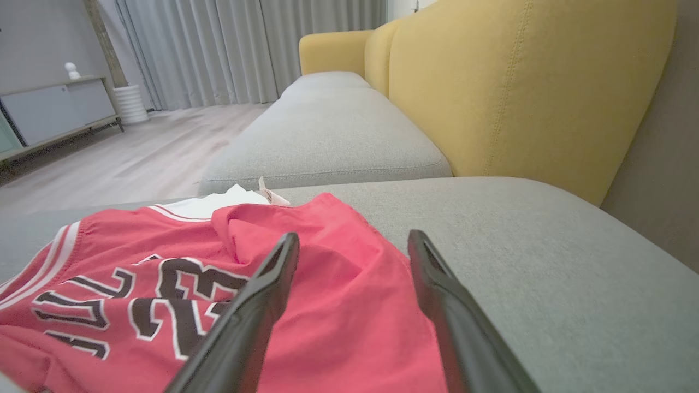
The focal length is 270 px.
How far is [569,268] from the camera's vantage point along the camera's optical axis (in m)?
0.230

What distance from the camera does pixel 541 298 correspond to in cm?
20.2

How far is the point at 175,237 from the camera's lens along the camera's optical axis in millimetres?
250

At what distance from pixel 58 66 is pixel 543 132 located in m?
3.481

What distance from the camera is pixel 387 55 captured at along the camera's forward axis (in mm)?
1394

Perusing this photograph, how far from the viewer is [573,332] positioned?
0.178 m

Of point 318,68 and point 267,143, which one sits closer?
point 267,143

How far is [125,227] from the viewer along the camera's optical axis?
0.266m

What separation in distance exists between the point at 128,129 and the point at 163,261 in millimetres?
3192

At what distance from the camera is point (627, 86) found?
427 millimetres

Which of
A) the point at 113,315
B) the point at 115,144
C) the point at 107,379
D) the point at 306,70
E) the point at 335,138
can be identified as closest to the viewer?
the point at 107,379

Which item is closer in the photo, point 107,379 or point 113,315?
point 107,379

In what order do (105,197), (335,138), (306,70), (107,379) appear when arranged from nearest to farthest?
1. (107,379)
2. (335,138)
3. (105,197)
4. (306,70)

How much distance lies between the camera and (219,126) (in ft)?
7.742

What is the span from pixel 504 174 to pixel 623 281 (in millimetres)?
339

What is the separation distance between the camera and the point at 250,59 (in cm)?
308.4

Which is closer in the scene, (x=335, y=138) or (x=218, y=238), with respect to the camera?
(x=218, y=238)

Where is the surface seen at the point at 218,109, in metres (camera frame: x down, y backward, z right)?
(-1.247, -3.072, -1.515)

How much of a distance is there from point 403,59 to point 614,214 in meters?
0.893

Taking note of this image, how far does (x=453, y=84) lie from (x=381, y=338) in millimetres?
601

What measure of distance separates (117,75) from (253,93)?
1.321 metres

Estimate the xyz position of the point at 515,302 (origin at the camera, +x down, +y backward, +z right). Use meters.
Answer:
(0.063, -0.200, 0.124)

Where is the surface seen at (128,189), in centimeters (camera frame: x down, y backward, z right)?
(-14.5, -133.4, -112.1)
